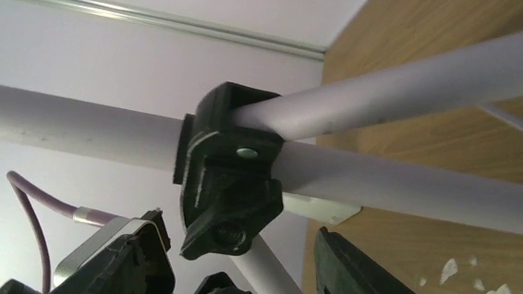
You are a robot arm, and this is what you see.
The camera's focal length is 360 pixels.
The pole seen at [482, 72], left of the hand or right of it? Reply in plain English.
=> Measured against the claw, the pole seen at [482, 72] lies right.
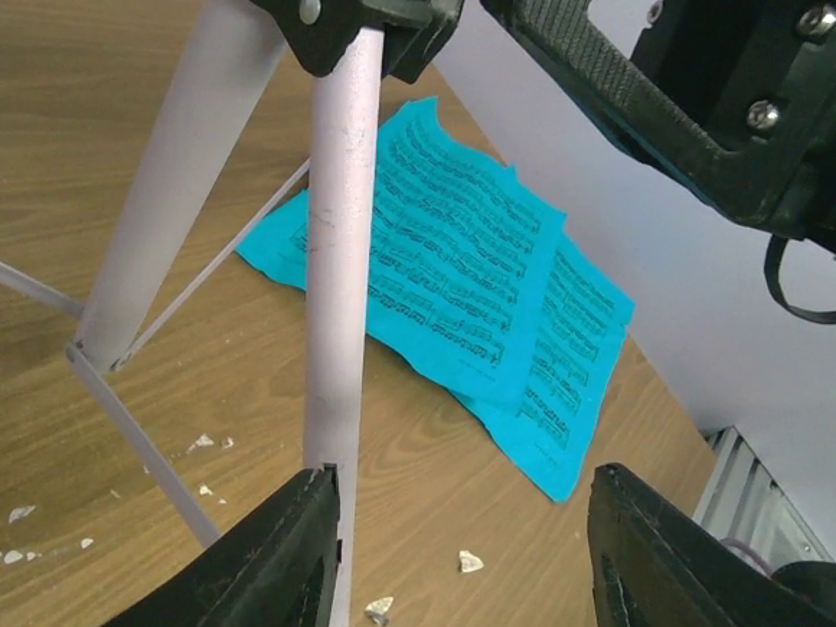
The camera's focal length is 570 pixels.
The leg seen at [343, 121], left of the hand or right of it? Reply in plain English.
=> Measured against the claw, the leg seen at [343, 121] lies left.
